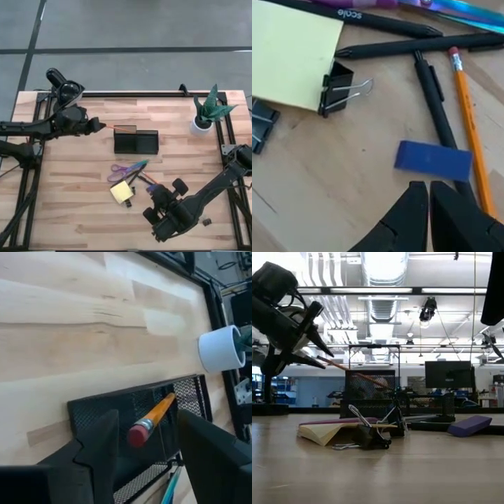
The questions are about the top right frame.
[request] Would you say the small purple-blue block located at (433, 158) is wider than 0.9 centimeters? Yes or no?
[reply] yes
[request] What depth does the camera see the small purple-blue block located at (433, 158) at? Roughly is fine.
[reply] Roughly 21 centimeters from the viewpoint.
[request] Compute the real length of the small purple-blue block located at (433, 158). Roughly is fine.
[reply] 5 centimeters or so.
